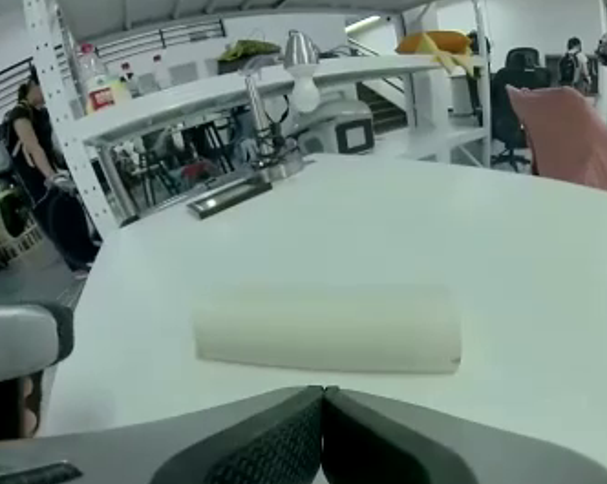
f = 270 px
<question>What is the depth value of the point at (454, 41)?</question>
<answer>1010 millimeters, roughly.</answer>
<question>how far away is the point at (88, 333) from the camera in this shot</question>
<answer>About 238 millimeters from the camera.</answer>
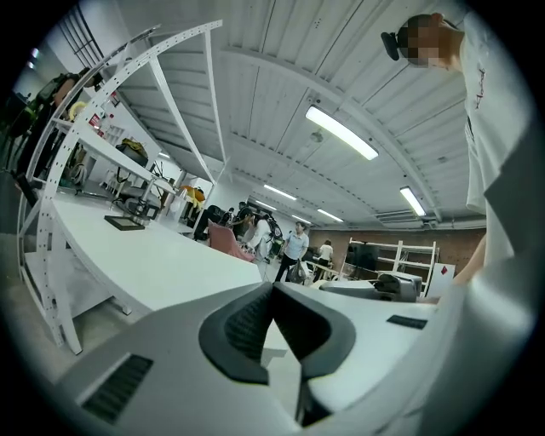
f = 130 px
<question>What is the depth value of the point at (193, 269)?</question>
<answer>348 millimeters, roughly.</answer>
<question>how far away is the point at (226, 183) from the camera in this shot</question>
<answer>About 4809 millimeters from the camera.</answer>
